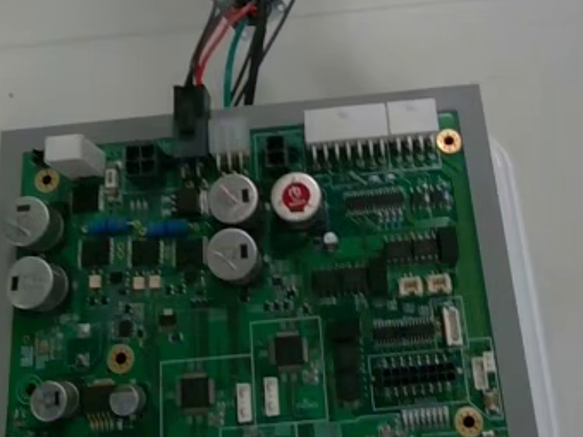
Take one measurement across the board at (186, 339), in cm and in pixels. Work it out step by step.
Physical size ≈ 17.3 cm
Opposite edges: (10, 356), (488, 310)
Size in the image = √((488 - 10)² + (356 - 310)²) = 480 px
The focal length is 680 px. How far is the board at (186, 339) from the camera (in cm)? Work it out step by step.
Depth = focal length · physical size / size in the image = 680 · 17.3 / 480 = 24.5 cm
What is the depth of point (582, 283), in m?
0.372
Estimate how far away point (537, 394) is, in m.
0.350
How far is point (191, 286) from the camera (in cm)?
24.9
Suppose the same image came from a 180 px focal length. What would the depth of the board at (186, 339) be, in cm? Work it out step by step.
Depth = focal length · physical size / size in the image = 180 · 17.3 / 480 = 6.5 cm
